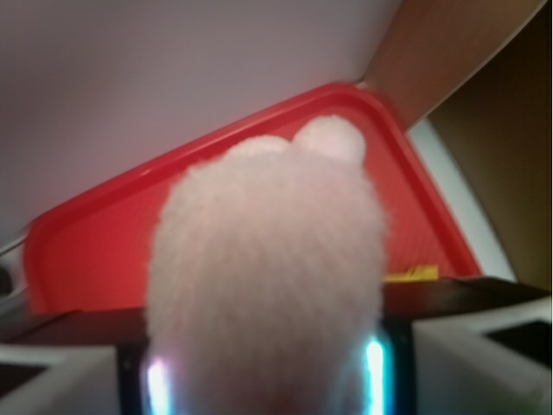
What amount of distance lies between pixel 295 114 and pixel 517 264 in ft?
0.88

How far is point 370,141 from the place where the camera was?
0.28m

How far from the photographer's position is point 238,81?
0.23 meters

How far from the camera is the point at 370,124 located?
0.28 meters

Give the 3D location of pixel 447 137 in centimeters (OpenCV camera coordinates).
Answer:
(18.8, -7.5, 28.1)

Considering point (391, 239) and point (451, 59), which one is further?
point (391, 239)

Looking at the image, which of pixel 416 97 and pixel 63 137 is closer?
pixel 63 137

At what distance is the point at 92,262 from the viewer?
0.882 feet

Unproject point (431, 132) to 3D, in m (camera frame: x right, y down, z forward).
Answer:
(0.175, -0.082, 0.287)

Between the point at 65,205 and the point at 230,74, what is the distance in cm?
20.1

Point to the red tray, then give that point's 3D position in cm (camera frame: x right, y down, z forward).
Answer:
[96, 251], at (-16.1, 3.8, 27.0)

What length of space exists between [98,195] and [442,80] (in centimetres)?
31.7

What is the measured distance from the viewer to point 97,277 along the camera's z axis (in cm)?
26.7

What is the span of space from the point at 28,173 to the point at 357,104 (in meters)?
0.30

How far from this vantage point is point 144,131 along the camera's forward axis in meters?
0.23

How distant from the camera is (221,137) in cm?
27.0

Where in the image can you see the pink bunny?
[269, 286]

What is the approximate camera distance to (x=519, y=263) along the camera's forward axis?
26.1 centimetres
